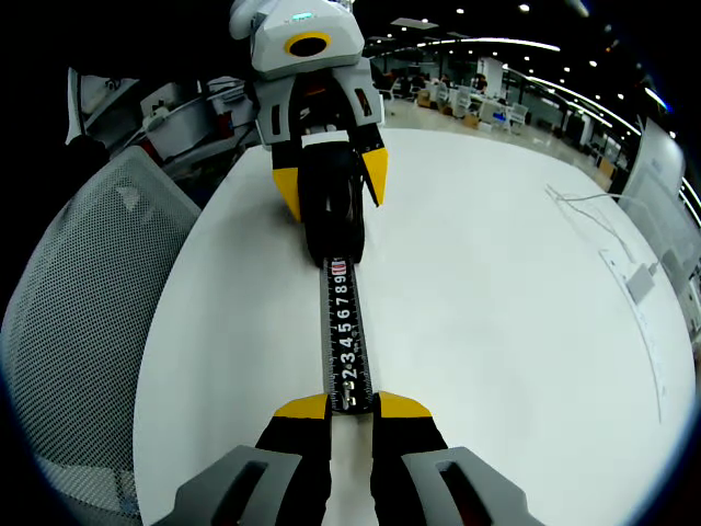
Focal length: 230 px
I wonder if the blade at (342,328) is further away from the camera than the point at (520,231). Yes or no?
no
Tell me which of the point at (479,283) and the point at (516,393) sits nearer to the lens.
the point at (516,393)
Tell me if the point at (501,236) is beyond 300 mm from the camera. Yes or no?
no
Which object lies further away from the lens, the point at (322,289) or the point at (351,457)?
the point at (322,289)
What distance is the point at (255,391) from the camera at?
123 mm
